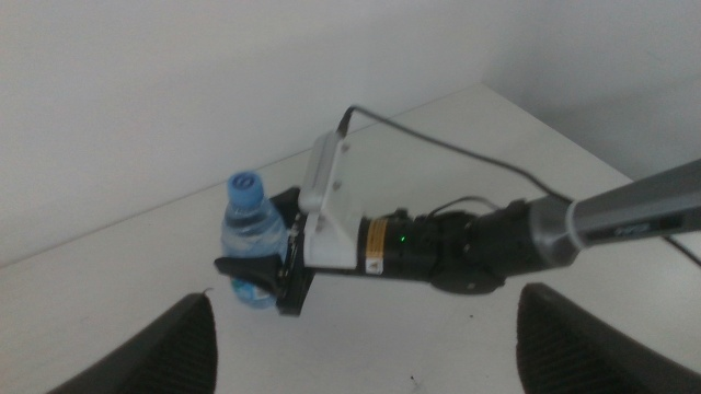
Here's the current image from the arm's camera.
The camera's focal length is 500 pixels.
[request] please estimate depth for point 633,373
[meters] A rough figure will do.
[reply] Point 633,373 appears at a camera distance of 0.08 meters.
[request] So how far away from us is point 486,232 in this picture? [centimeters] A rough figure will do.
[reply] The camera sees point 486,232 at a depth of 40 centimeters.
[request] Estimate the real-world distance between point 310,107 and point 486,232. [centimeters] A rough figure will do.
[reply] In the real scene, point 310,107 and point 486,232 are separated by 38 centimeters, point to point.
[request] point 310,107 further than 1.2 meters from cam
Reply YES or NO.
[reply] NO
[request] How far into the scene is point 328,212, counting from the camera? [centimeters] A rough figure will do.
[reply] Relative to the camera, point 328,212 sits at a depth of 42 centimeters.
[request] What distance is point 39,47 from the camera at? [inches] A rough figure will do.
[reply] Relative to the camera, point 39,47 sits at a depth of 18 inches.
